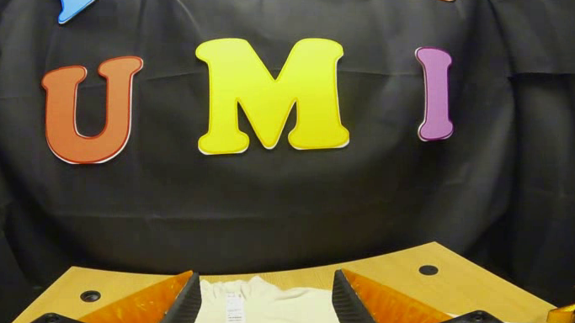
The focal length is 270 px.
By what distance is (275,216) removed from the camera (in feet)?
2.113

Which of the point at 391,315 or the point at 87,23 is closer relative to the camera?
the point at 391,315

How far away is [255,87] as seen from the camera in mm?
593

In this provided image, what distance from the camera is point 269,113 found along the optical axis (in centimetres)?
60.7

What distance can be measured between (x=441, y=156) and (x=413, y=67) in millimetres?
314

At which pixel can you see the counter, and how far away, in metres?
[460,288], 0.476 metres

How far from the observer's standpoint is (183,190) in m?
0.586

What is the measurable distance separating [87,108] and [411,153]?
885 mm

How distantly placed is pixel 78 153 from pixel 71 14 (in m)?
0.491

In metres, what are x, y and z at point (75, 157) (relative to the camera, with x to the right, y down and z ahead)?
(-0.542, -0.012, 0.534)

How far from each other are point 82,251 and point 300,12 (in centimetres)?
96.1

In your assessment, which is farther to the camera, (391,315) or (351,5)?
(351,5)

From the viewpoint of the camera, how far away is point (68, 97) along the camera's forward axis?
0.517m

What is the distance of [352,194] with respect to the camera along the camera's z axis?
26.41 inches

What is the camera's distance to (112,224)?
569 millimetres

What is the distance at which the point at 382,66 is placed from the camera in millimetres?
653

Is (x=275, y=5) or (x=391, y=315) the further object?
(x=275, y=5)

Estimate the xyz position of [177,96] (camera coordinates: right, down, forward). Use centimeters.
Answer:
(-25.3, -17.2, 56.7)
